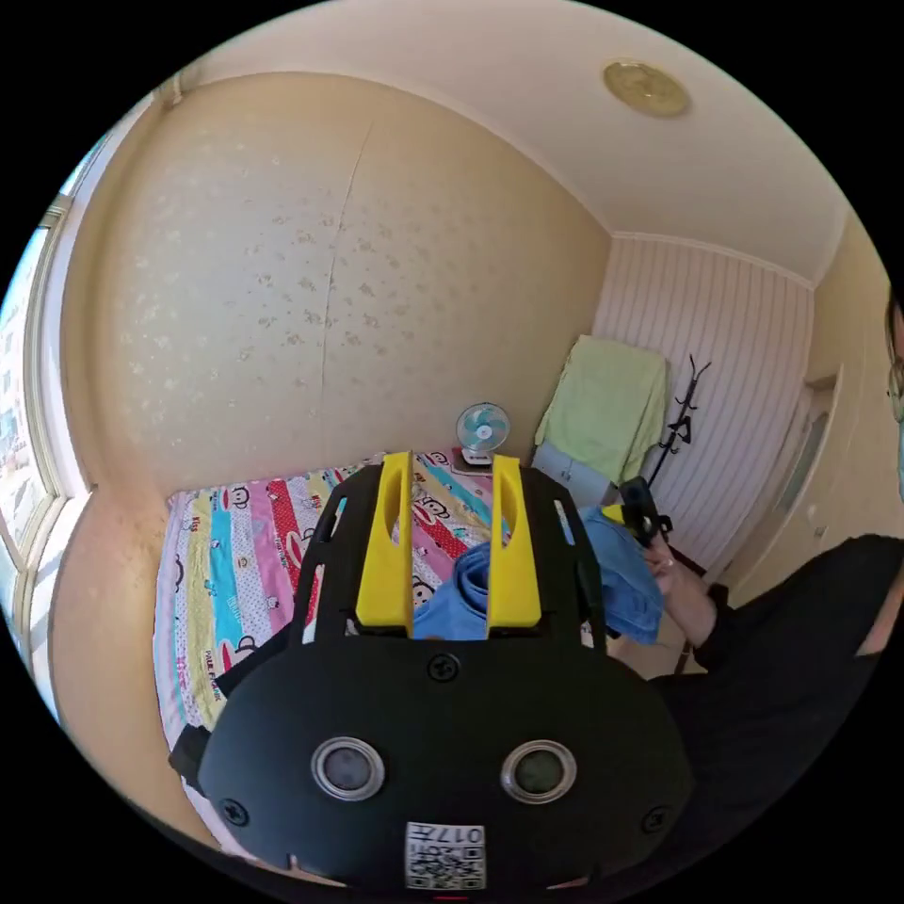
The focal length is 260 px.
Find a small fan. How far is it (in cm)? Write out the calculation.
Pixel: (482, 431)
Edges: (458, 420), (499, 446)
Size in the image = sqrt((499 - 458)^2 + (446 - 420)^2) = 49 px
Physical size: about 33.3 cm
Distance from the camera = focal length * physical size / size in the image = 260 * 33.3 / 49 = 176.7 cm
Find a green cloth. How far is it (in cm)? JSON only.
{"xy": [608, 401], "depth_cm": 212.2}
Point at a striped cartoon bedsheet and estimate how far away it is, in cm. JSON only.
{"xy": [235, 573], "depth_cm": 75.0}
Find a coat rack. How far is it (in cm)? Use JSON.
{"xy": [680, 424], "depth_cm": 185.1}
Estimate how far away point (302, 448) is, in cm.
132.5
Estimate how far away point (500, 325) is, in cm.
175.4
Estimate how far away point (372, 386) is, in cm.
142.0
